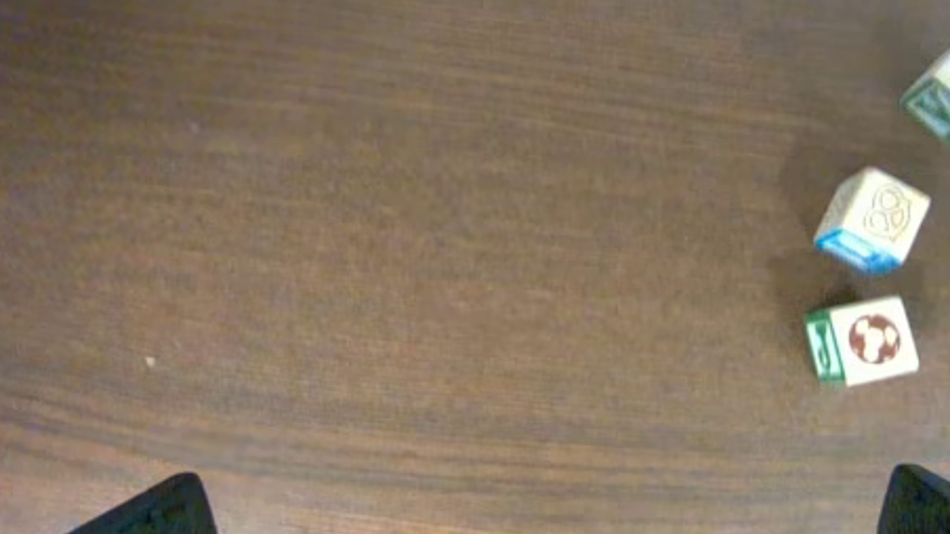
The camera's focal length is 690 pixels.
If the gripper moved sideways into the soccer-ball block at column 860, row 339, which side of the gripper, left or right, would trail behind the contact, as the camera sees it?
=> left
If a printed copy of the photo were rotated by 180 degrees once, where would the soccer-ball block at column 860, row 339 be, left or right?
=> left
